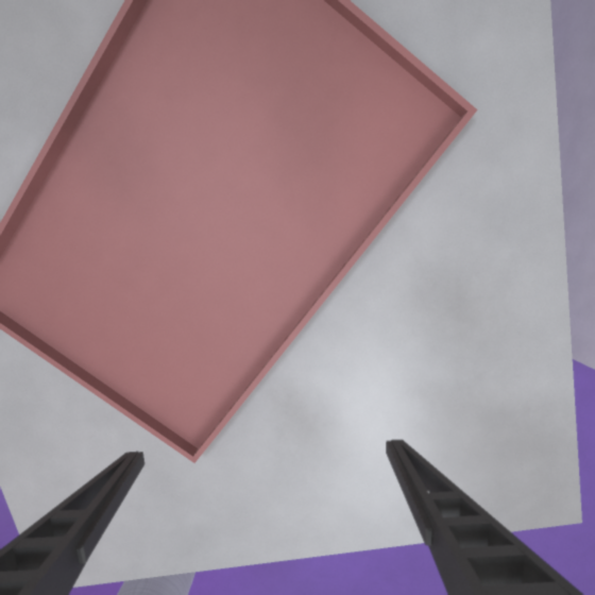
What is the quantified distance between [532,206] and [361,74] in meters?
0.126

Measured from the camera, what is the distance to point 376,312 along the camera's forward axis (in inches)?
8.51

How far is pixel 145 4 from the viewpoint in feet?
0.613

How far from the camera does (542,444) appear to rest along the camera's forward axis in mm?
228

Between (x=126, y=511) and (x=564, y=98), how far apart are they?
869 mm

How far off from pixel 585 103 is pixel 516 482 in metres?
0.639

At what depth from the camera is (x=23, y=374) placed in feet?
0.770

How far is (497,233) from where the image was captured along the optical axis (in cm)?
20.4

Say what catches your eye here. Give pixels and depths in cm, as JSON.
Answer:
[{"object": "tray", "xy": [213, 198], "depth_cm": 20.4}]

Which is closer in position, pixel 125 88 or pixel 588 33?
pixel 125 88

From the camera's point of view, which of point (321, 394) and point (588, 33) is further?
point (588, 33)

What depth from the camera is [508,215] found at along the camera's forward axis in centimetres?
20.2

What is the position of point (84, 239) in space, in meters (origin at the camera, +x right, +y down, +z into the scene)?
(-0.134, -0.036, 0.213)

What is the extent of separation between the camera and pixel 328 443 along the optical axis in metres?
0.234

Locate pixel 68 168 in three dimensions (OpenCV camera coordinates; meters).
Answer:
(-0.139, -0.078, 0.205)

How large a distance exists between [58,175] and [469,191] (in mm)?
247

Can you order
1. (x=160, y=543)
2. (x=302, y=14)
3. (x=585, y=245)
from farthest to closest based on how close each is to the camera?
(x=585, y=245) > (x=160, y=543) > (x=302, y=14)

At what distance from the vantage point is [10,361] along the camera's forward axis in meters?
0.234
